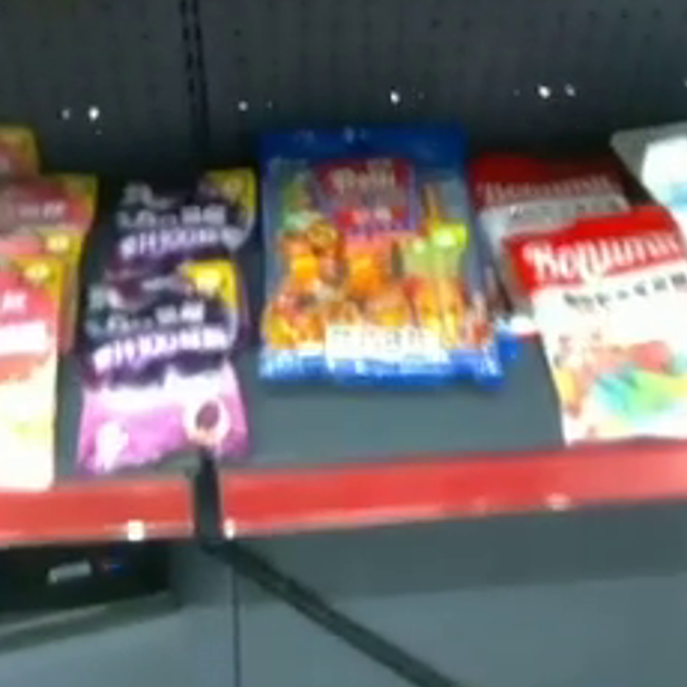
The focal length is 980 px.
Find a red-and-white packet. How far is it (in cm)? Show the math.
Pixel: (604, 270)
Opposite edges: (590, 219), (657, 433)
Size in pixels = √((657 - 590)² + (433 - 219)²) = 224 px
Physical size ≈ 15.6 cm
Depth = focal length · physical size / size in pixels = 980 · 15.6 / 224 = 68.2 cm
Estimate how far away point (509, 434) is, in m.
0.621
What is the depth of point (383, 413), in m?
0.628
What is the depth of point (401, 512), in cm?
62.0
